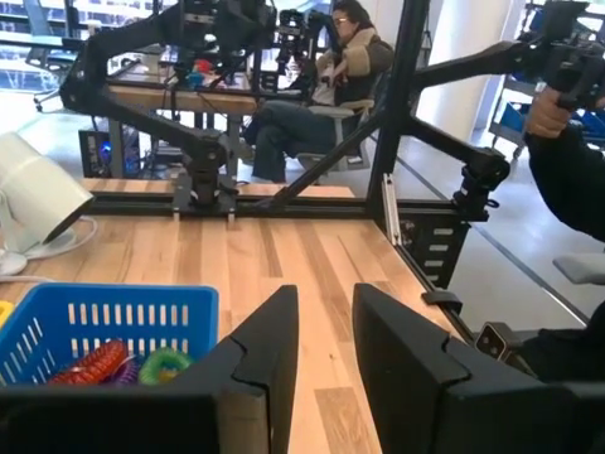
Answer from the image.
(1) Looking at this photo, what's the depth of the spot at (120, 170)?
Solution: By my estimate, the spot at (120, 170) is 2.20 m from the camera.
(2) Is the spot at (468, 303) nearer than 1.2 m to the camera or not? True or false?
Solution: False.
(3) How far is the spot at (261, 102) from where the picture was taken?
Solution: The distance between the camera and the spot at (261, 102) comes out to 2.13 m.
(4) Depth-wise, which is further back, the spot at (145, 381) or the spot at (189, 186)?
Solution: Seen from the camera, of the spot at (145, 381) and the spot at (189, 186) the further one is the spot at (189, 186).
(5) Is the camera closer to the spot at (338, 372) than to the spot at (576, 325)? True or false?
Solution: True.
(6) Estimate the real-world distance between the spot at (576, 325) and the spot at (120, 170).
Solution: The segment joining the spot at (576, 325) and the spot at (120, 170) has a length of 2.51 m.
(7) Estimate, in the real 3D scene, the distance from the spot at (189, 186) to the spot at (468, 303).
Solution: distance from the spot at (189, 186) to the spot at (468, 303) is roughly 1.75 m
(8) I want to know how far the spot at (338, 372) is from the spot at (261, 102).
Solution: In the real scene, the spot at (338, 372) and the spot at (261, 102) are separated by 1.85 m, point to point.
